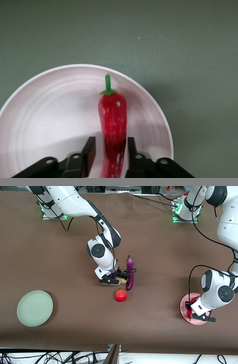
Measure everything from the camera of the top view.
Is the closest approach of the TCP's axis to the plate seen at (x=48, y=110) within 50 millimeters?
no

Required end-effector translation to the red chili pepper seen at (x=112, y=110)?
2 millimeters to the right / 44 millimeters up / 19 millimeters back

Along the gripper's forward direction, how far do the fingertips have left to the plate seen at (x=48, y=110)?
10 millimeters

